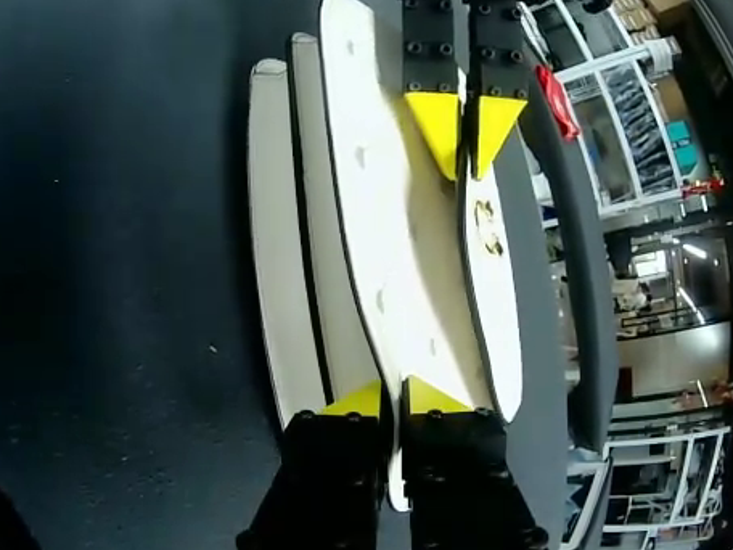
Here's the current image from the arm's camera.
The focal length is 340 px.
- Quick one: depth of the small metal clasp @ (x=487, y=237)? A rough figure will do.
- 147 millimetres.
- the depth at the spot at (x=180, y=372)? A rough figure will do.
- 112 millimetres.
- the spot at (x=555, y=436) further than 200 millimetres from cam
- Yes.
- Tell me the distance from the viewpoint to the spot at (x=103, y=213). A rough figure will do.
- 97 millimetres.
